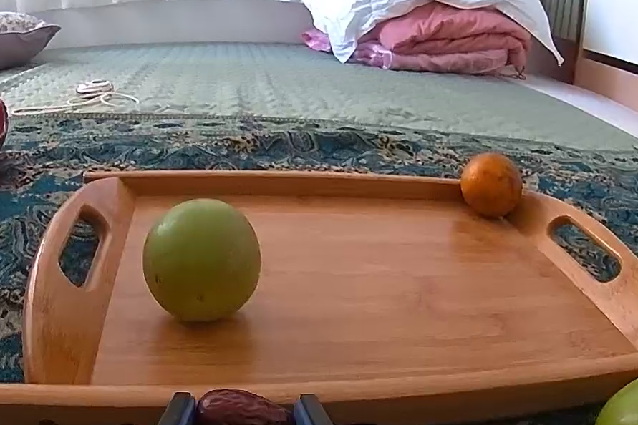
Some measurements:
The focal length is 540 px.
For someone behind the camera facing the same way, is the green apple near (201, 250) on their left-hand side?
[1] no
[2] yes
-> 2
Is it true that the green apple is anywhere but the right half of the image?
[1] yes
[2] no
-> 1
